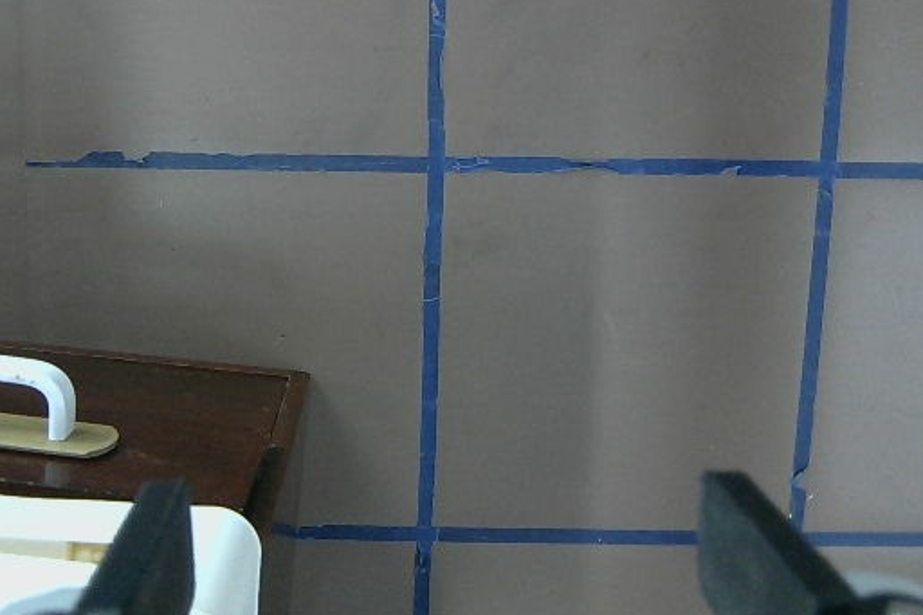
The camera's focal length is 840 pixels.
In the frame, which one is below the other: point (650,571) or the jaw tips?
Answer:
Point (650,571)
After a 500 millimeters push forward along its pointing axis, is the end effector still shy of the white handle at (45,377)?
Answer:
No
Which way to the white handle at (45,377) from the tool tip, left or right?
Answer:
Left
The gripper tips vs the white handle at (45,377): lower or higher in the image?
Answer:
Lower
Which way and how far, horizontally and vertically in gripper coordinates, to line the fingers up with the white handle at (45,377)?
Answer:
153 millimeters left, 42 millimeters down
